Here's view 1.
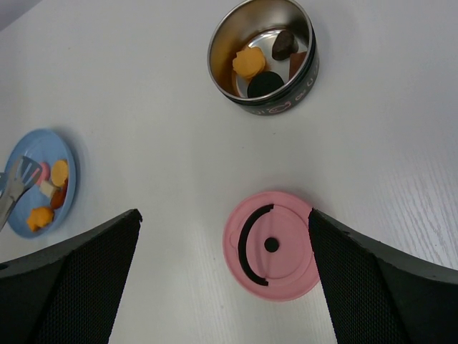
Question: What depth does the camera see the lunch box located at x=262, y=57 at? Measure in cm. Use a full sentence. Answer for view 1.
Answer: The z-distance from the camera to the lunch box located at x=262, y=57 is 33.8 centimeters.

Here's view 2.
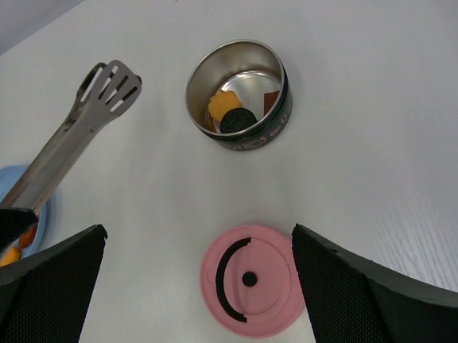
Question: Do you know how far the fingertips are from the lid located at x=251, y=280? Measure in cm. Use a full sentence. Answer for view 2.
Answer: Measured at the fingertips, my distance to the lid located at x=251, y=280 is 21.8 centimeters.

